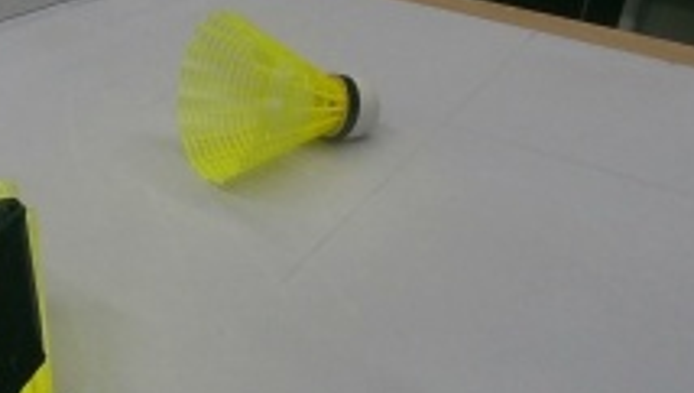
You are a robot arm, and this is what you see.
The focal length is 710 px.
Comparing the surface at 653,128 with the surface at 283,293, the nearer to the camera is the surface at 283,293.
The depth of the surface at 76,34 is 0.38 m.
In this photo, of the surface at 494,134 and the surface at 134,173, the one closer to the camera is the surface at 134,173.
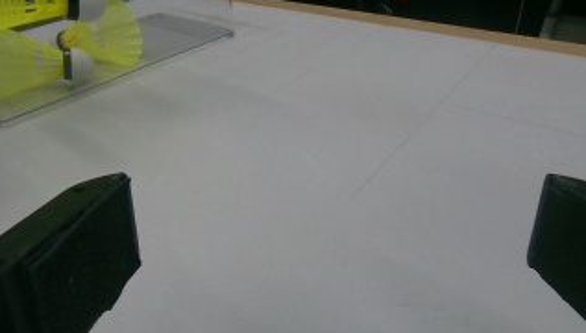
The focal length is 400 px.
Comparing the surface at 527,300 with the surface at 102,169, the nearer to the camera is the surface at 527,300.
The depth of the surface at 572,111 is 0.28 m.
In this photo, of the surface at 470,49 and the surface at 283,208, the one closer to the camera is the surface at 283,208.
